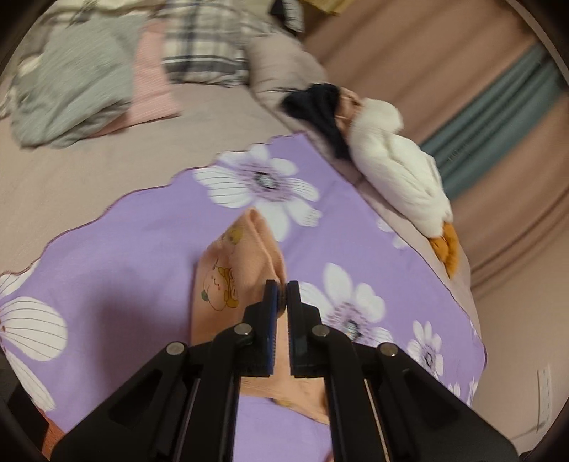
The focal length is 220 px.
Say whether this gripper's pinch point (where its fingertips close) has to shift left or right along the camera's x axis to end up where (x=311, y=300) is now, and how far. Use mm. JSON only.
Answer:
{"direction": "right", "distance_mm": 38}

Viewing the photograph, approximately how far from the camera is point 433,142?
39.15 inches

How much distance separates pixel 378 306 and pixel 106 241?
457 mm

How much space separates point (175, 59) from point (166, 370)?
21.96 inches

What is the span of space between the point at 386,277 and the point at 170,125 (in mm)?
566

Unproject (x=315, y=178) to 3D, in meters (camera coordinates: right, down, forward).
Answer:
(0.074, -0.132, 0.521)

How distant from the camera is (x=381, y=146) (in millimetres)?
496

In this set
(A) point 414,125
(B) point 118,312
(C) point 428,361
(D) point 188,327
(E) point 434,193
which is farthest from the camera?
(A) point 414,125

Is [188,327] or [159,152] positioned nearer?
[188,327]

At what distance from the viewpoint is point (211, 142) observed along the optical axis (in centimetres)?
36.3

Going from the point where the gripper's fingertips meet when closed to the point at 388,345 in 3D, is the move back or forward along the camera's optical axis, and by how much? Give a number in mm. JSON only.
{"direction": "back", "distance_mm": 67}

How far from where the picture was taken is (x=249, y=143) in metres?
0.43

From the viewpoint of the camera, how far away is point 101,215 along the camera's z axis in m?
0.18

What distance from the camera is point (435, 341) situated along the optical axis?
476 millimetres

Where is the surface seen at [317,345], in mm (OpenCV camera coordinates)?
(11, 41, 70)

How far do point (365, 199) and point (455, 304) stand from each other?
0.50m

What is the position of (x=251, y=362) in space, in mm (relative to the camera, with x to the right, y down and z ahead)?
(-11, 43, 63)

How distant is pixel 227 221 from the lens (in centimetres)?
28.9

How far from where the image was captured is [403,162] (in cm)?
49.6

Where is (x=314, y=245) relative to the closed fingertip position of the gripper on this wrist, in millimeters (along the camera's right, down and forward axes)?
(51, -13, 246)

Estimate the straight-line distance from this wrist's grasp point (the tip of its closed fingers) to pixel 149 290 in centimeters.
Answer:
14.3

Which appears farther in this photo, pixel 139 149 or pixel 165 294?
pixel 139 149

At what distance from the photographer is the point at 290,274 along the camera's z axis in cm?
30.6

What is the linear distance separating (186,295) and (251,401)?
13.1cm

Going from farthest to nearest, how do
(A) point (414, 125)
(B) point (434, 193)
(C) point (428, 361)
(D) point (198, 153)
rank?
(A) point (414, 125) > (B) point (434, 193) > (C) point (428, 361) > (D) point (198, 153)

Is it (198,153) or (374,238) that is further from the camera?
(374,238)

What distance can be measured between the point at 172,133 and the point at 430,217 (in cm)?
72.8
